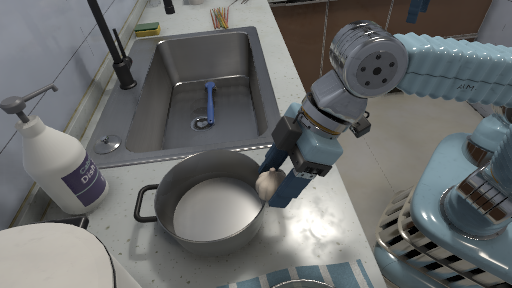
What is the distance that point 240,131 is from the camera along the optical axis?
1.020 meters

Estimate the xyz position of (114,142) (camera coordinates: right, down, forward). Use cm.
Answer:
(-35.2, -0.4, 71.9)

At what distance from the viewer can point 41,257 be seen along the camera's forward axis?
11.67 inches

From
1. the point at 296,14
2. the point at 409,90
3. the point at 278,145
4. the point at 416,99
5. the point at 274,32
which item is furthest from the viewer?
the point at 416,99

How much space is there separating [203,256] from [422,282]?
3.039ft

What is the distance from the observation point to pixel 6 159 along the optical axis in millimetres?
532

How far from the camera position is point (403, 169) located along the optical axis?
63.71 inches

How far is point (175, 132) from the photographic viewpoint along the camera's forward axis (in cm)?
104.0

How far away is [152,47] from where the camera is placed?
43.97 inches

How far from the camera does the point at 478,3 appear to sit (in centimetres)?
170.4

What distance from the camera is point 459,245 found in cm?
77.4

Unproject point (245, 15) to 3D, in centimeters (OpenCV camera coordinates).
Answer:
(-4.7, -57.5, 129.5)

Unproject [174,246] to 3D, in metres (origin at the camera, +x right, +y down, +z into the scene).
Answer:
(-0.146, 0.184, 0.519)

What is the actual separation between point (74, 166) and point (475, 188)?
2.754 feet

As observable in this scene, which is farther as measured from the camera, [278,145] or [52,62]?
[52,62]

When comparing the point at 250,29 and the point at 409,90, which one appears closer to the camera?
the point at 409,90

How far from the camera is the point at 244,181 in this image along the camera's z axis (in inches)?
23.84

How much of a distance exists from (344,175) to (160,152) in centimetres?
118.4

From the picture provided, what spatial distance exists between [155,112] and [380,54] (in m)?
0.836

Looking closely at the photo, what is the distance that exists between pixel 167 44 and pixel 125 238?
86.5 cm

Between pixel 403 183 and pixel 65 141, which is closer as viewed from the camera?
pixel 65 141

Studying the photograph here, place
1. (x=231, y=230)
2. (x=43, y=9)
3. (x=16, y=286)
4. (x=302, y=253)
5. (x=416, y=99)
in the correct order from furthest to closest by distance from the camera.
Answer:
(x=416, y=99) → (x=43, y=9) → (x=231, y=230) → (x=302, y=253) → (x=16, y=286)

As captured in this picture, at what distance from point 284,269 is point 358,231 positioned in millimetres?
150
